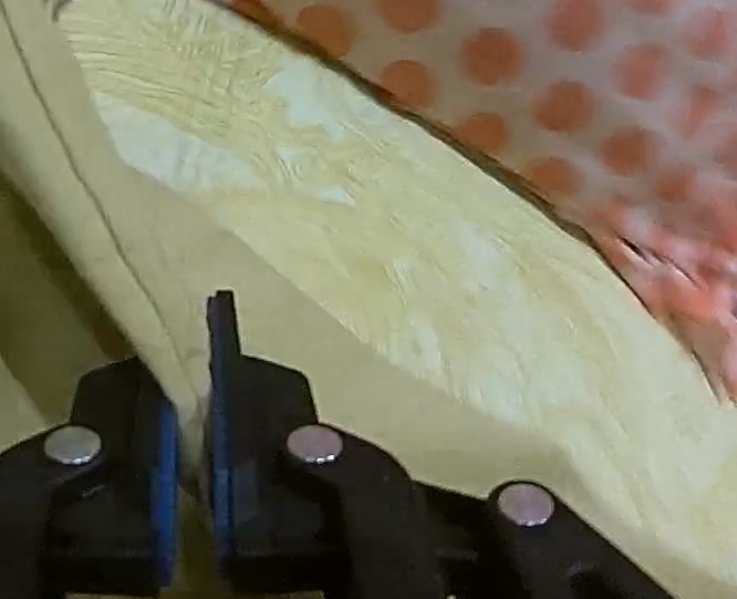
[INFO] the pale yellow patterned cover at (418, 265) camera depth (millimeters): 267
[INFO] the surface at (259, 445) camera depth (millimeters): 85
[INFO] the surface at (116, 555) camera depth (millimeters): 66
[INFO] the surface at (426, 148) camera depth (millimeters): 304
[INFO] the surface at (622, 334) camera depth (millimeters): 339
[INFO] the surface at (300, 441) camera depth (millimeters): 82
